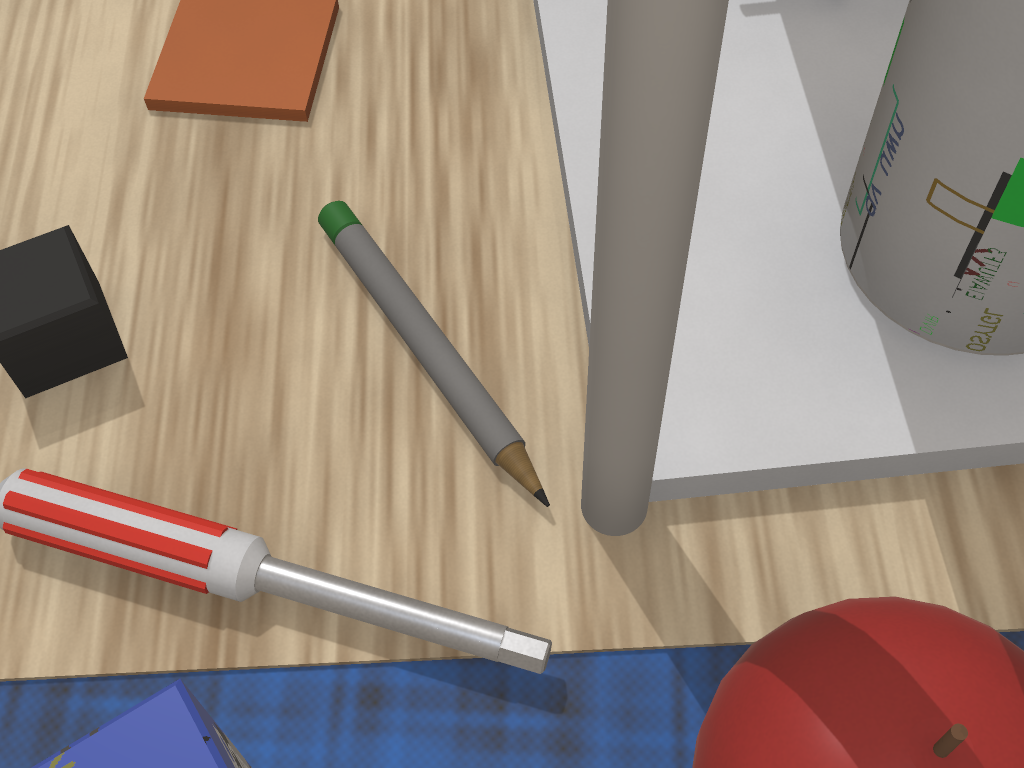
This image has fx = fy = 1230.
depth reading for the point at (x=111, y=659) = 27.3 centimeters
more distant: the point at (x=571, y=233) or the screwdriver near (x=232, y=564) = the point at (x=571, y=233)
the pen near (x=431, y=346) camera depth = 30.3 centimeters
